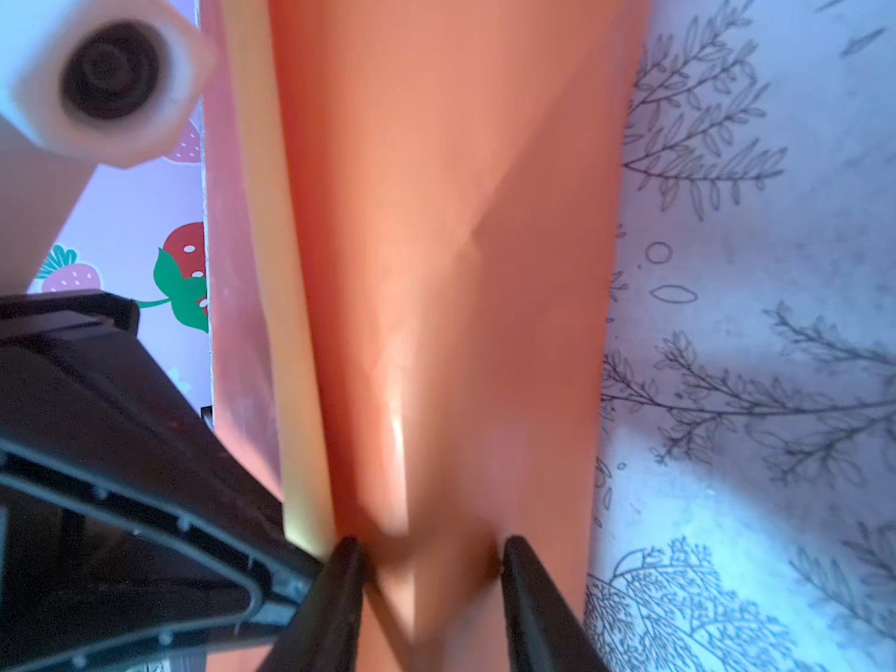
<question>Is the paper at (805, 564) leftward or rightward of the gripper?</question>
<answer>right</answer>
